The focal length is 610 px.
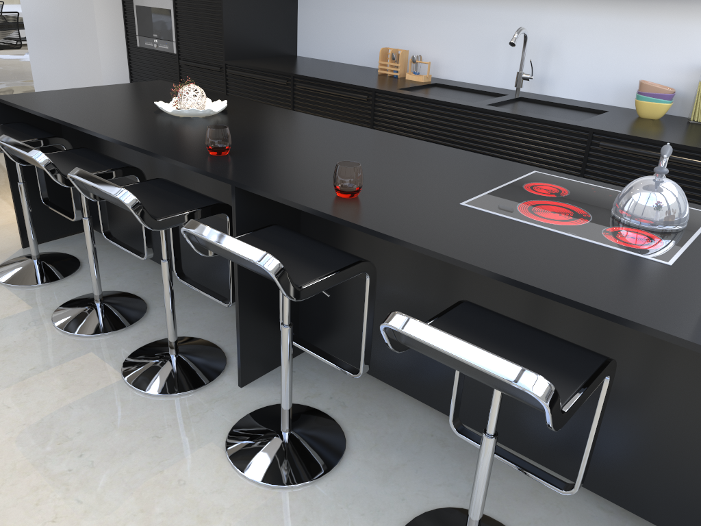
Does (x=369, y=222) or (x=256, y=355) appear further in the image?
(x=256, y=355)

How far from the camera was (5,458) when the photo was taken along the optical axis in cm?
201

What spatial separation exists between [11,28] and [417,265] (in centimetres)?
830

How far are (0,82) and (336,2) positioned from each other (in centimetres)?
563

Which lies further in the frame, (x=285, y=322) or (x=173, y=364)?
(x=173, y=364)

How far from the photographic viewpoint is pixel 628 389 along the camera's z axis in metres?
1.71

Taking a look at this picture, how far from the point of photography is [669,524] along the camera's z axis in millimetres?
1747

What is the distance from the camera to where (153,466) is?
2.01m

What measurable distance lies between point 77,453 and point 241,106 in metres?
1.90

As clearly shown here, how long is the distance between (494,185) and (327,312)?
818 mm

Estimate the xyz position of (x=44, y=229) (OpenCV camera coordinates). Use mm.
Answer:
(-1790, -194, 3548)

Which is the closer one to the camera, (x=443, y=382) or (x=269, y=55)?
(x=443, y=382)

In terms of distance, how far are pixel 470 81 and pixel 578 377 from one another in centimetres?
348

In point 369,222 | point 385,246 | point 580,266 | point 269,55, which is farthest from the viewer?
point 269,55

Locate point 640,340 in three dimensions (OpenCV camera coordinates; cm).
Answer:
(78, 21, 164)

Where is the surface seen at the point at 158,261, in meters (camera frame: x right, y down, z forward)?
(-1.01, -0.01, 3.18)

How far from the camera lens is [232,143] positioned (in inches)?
98.7

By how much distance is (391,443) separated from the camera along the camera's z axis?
2.17m

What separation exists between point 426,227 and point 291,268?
1.33ft

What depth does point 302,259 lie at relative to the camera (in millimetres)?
1783

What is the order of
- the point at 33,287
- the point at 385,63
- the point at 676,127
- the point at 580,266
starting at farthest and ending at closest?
the point at 385,63 → the point at 676,127 → the point at 33,287 → the point at 580,266

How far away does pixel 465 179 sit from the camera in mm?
2201

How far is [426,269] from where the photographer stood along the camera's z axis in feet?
6.71
